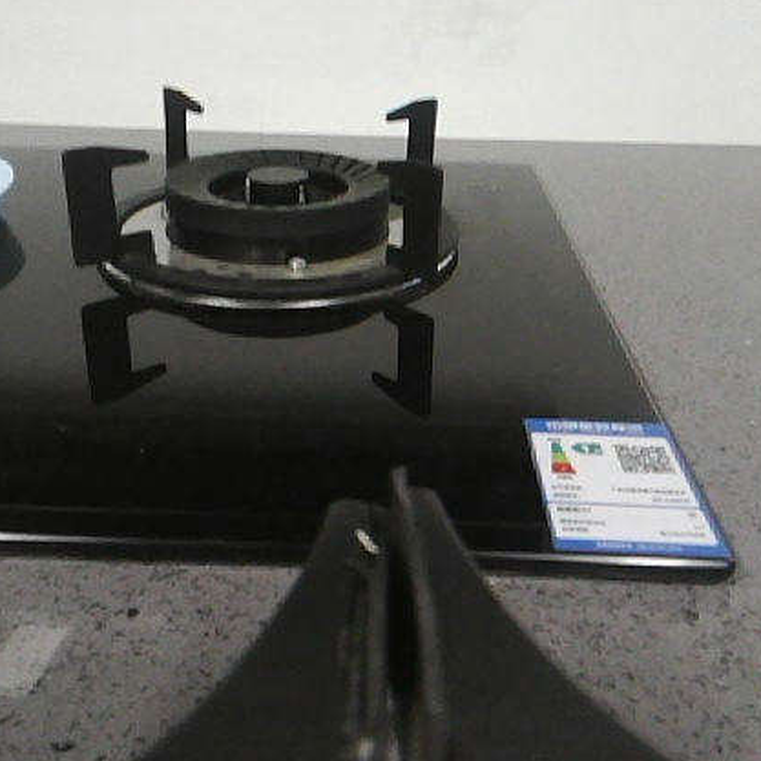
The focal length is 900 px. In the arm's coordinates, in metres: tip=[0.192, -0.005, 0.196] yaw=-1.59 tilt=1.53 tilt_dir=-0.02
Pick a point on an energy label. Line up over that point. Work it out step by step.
Energy label: at (625, 486)
Spot straight below the gripper: below the image
Error right in the image ~ 0.071 m
Error up in the image ~ 0.129 m
Image right, in the arm's axes = (cos(yaw), sin(yaw)) = (cos(-1.59), sin(-1.59)) = (-0.019, -1.000)
Image up, in the arm's axes = (-sin(yaw), cos(yaw)) = (1.000, -0.019)
Move = error right * image right + error up * image up = 0.071 * (-0.019, -1.000) + 0.129 * (1.000, -0.019) = (0.128, -0.073) m
Goal = tip + move = (0.192, -0.005) + (0.128, -0.073) = (0.320, -0.078) m
Distance to move = sqrt(0.128**2 + (-0.073)**2) = 0.147 m
Lined up to begin with (within 0.02 m)? 0.147 >= 0.02, so no
